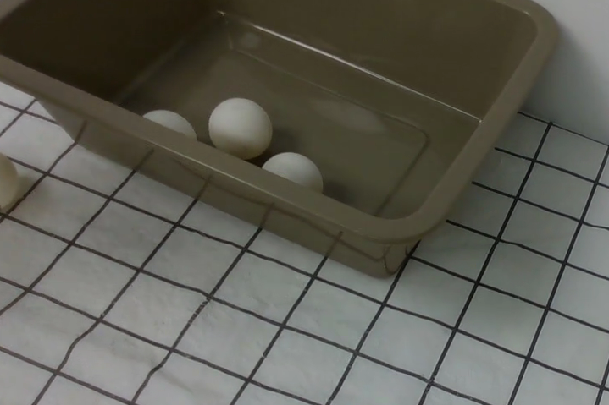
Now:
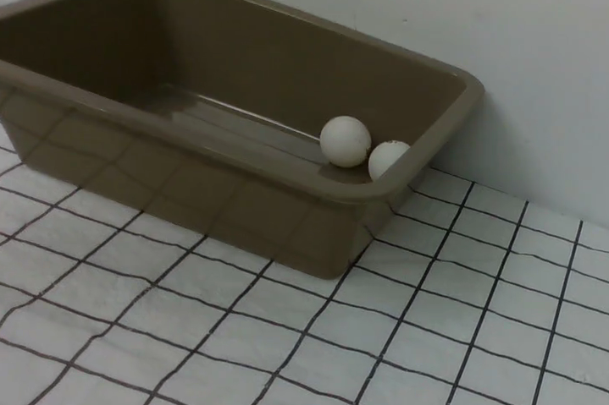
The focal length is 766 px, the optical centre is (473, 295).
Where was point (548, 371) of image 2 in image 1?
[607, 390]
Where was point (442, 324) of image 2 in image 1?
[499, 331]
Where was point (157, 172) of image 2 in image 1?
[201, 178]
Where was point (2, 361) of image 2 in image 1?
[70, 402]
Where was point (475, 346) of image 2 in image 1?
[532, 359]
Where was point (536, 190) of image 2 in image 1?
out of view
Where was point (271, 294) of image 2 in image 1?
[324, 302]
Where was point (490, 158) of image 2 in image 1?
[569, 99]
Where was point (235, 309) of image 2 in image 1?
[288, 323]
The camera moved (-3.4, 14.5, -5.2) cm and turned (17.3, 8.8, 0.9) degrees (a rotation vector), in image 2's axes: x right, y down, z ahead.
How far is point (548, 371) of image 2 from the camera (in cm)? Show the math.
In image 1: (607, 390)
Lens distortion: small
Corrected for the turn = (607, 390) rotated by (-17.3, -8.8, -0.9) degrees = (497, 637)
Disparity in y = 637 − 371 = 266 px
Pixels from centre = 637 − 295 = 342 px
Depth = (focal length × move down − pixels from centre × move ahead) ÷ disparity = (766 × 14.5 − 342 × (-5.2)) ÷ 266 = (11107 − (-1778.4)) ÷ 266 = 12885.4 ÷ 266 = 48.4 cm
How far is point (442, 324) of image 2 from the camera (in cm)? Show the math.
In image 1: (499, 331)
Lens distortion: small
Corrected for the turn = (499, 331) rotated by (-17.3, -8.8, -0.9) degrees = (380, 576)
Disparity in y = 576 − 324 = 252 px
Pixels from centre = 576 − 295 = 281 px
Depth = (focal length × move down − pixels from centre × move ahead) ÷ disparity = (766 × 14.5 − 281 × (-5.2)) ÷ 252 = (11107 − (-1461.2)) ÷ 252 = 12568.2 ÷ 252 = 49.9 cm
